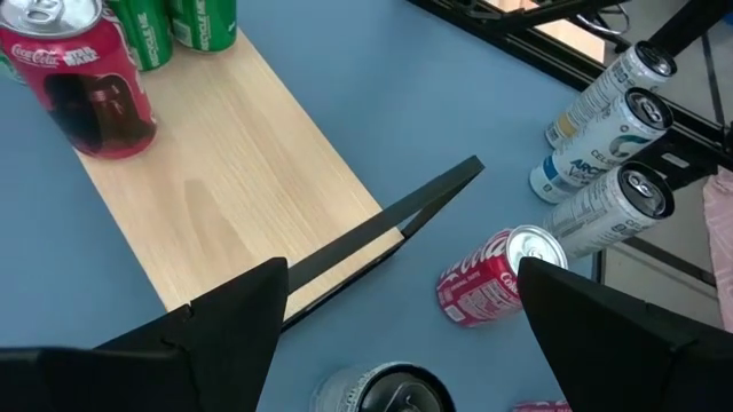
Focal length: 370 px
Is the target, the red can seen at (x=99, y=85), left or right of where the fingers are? left
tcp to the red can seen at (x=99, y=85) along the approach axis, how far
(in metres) 0.170m
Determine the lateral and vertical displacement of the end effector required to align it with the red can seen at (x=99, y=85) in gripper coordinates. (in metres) left: 0.198m; up: 0.050m
